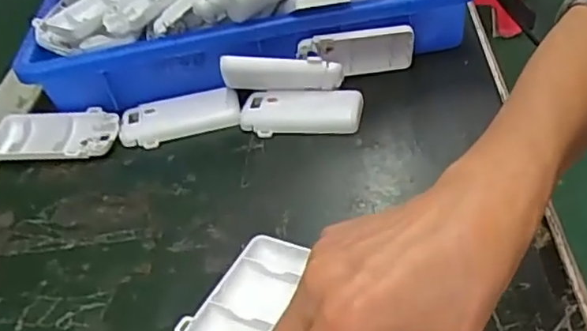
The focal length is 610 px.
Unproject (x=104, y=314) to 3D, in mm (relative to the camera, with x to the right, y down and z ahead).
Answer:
(-108, 87, 380)

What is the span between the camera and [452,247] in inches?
8.85

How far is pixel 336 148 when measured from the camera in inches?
17.97

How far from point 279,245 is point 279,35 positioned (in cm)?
18.8

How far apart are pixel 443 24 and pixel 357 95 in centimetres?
9.7

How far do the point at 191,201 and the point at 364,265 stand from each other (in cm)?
23.4

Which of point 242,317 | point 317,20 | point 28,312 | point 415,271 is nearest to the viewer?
point 415,271

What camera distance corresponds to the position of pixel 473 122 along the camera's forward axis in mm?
447

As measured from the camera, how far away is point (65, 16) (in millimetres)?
536

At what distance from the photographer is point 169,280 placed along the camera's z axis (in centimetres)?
39.0

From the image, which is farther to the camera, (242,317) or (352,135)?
(352,135)

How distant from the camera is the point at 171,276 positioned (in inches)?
15.42

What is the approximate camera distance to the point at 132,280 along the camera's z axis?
1.295 ft

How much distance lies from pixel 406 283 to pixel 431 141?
229mm

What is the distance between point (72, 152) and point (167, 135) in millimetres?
70

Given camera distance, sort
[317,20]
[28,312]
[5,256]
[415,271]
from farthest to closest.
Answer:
[317,20] > [5,256] > [28,312] > [415,271]

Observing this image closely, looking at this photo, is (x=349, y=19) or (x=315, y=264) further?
(x=349, y=19)

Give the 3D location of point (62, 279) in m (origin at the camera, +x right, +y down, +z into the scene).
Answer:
(-0.141, 0.071, 0.408)

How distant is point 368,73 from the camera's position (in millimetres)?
518

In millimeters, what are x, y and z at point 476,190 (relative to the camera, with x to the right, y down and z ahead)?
(77, 11, 245)

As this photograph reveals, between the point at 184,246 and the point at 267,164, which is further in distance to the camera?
the point at 267,164

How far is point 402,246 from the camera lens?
0.751 feet

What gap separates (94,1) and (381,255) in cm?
42.1
